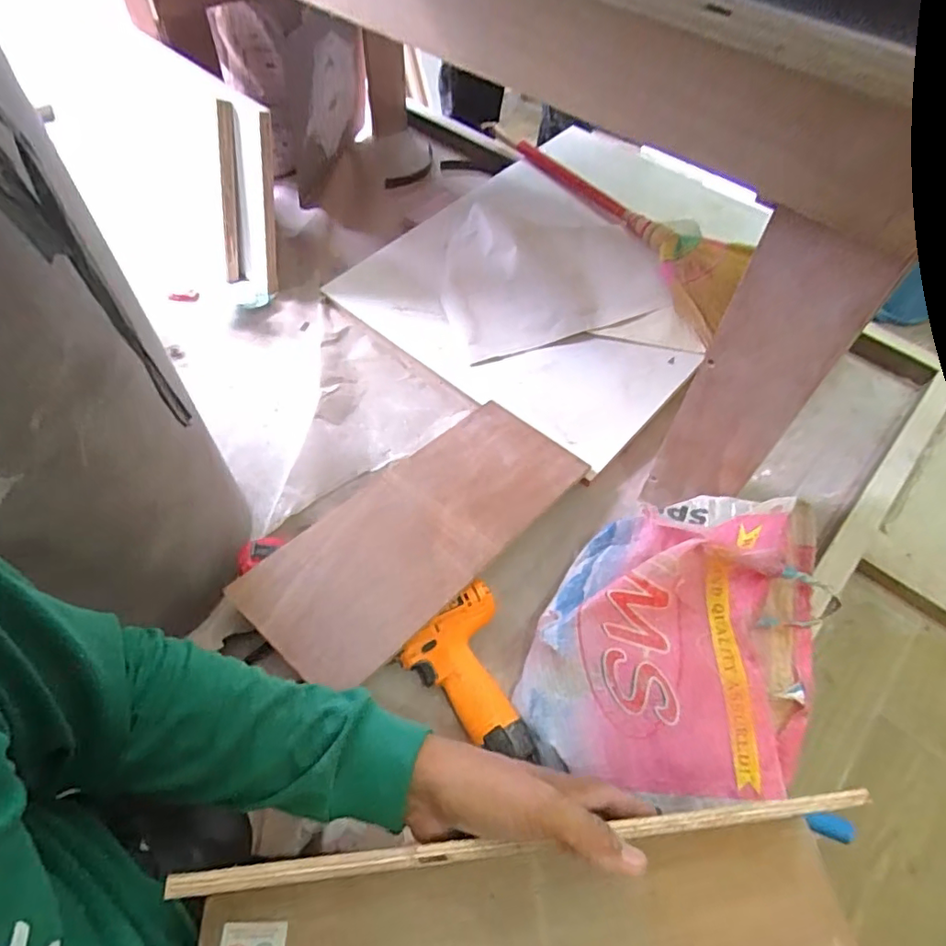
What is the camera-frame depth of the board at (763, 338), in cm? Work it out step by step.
Edges: (801, 215), (659, 506)
Real span across the view ≈ 33.4 cm
Span in pixels = √((801 - 659)² + (506 - 215)²) = 324 px
Focal length ≈ 560 px
Distance = focal length × real span / span in pixels = 560 × 33.4 / 324 = 57.7 cm
